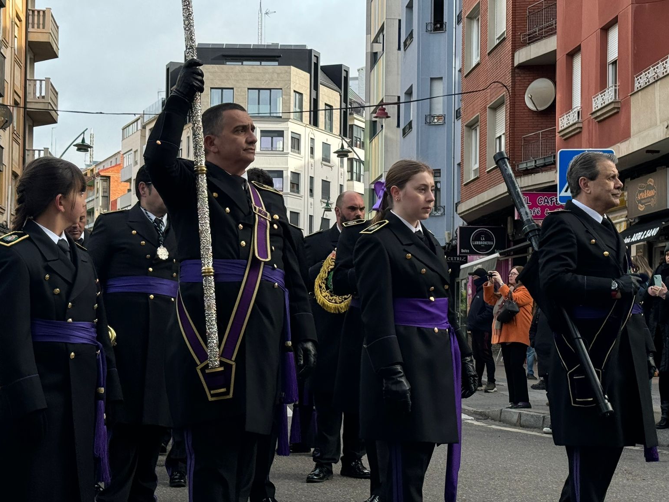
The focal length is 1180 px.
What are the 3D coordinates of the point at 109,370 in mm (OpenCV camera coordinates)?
(-1056, 559, 5540)

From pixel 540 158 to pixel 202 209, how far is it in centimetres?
2436

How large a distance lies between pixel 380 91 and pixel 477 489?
45.9 metres

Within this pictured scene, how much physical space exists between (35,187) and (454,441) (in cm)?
241

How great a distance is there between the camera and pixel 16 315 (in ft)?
16.3

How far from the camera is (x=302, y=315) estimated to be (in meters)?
5.51

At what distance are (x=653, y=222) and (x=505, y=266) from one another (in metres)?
12.5

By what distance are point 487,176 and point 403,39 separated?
16.2 metres

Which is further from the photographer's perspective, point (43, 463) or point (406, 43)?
point (406, 43)

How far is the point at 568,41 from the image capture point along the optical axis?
26.8 m

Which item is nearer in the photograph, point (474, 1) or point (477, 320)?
point (477, 320)

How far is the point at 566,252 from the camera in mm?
6085

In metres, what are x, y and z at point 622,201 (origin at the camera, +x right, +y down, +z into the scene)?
(6.00, -1.04, 24.82)

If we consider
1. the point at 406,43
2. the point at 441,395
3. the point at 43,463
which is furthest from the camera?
the point at 406,43

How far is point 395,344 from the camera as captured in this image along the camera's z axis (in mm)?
5752

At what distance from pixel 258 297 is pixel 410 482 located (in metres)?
1.30

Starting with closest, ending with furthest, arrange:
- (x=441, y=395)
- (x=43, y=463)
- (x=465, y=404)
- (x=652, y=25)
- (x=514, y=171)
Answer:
(x=43, y=463) < (x=441, y=395) < (x=465, y=404) < (x=652, y=25) < (x=514, y=171)

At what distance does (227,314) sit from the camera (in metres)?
5.21

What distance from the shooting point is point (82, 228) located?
8.32 m

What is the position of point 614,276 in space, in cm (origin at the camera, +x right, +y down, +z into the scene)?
(146, 14, 622)

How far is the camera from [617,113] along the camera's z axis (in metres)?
23.5

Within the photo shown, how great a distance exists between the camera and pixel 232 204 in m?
5.37
